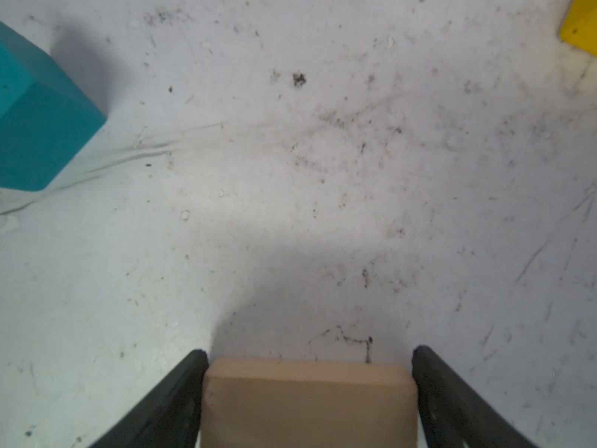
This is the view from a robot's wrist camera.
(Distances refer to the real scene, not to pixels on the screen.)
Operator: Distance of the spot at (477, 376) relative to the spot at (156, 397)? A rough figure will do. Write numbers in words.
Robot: eleven centimetres
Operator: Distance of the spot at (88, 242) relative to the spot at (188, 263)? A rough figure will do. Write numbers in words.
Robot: four centimetres
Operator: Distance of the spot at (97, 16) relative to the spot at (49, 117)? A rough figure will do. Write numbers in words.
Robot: five centimetres
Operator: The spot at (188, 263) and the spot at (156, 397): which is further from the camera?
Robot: the spot at (188, 263)
